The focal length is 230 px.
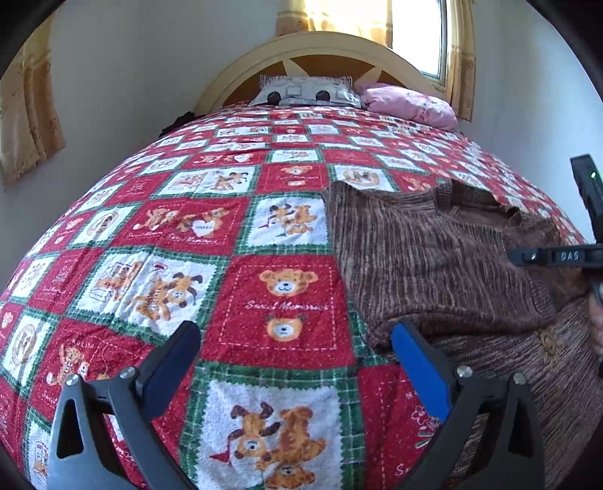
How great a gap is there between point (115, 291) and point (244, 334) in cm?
12.4

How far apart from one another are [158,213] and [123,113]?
1.588 meters

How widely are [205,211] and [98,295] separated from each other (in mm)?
146

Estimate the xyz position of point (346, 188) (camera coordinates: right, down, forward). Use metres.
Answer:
(0.053, -0.071, 0.225)

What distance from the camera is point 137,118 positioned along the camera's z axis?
119.2 cm

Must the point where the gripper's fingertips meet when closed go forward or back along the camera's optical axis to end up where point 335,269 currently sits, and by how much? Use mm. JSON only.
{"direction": "forward", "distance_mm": 45}

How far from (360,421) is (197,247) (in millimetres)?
185

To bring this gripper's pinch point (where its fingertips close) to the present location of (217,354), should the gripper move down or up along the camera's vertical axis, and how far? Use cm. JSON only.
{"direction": "down", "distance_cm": 2.3}

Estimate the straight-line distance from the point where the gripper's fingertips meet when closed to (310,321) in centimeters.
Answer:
1.7

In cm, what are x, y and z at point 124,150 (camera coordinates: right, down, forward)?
(-117.0, -73.8, 114.5)

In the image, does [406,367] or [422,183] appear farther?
[422,183]

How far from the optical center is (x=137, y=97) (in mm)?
1111

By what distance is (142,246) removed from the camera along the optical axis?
0.638 ft

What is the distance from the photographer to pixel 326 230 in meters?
0.210

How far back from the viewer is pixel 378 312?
0.132 metres

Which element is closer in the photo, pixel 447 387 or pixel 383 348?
pixel 447 387

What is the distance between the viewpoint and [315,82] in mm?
1036

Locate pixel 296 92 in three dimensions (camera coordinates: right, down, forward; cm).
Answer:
(1.3, -90.5, 103.9)

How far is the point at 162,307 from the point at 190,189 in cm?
19.2

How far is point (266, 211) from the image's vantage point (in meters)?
0.235

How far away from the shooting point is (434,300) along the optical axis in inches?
5.09

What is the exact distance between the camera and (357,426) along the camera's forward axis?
0.300ft

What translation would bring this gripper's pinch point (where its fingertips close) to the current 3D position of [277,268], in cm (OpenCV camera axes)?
(-1.3, -2.6, 4.6)

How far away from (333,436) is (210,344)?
89 mm

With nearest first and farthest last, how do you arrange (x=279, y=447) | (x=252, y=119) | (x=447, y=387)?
(x=447, y=387) → (x=279, y=447) → (x=252, y=119)

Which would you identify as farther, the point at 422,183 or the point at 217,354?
the point at 422,183

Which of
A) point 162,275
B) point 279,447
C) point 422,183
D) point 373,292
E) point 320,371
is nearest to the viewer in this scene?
point 279,447
